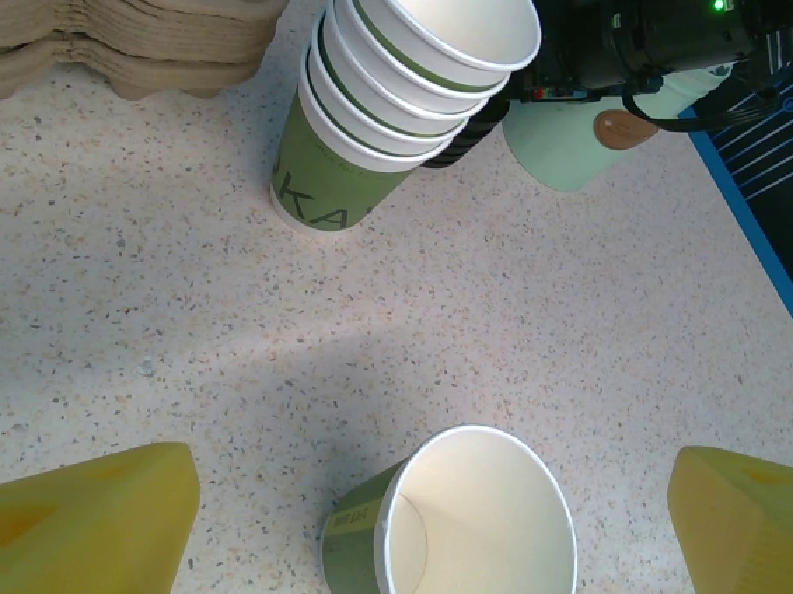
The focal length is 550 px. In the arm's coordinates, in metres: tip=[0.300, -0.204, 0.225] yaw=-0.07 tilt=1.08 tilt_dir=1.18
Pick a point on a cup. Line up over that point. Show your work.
Cup: pixel (451, 541)
Where the gripper would land: (205, 539)
Error right in the picture ~ 0.121 m
Error up in the picture ~ 0.003 m
Picture right, in the arm's axes = (cos(yaw), sin(yaw)) = (cos(-0.07), sin(-0.07)) = (0.998, -0.070)
Picture up, in the arm's axes = (-sin(yaw), cos(yaw)) = (0.070, 0.998)
Move = error right * picture right + error up * picture up = 0.121 * (0.998, -0.070) + 0.003 * (0.070, 0.998) = (0.121, -0.005) m
Target = tip + move = (0.300, -0.204) + (0.121, -0.005) = (0.421, -0.209) m
Length of the move = sqrt(0.121**2 + (-0.005)**2) = 0.121 m
Already lined up (within 0.02 m)? 0.121 >= 0.02, so no
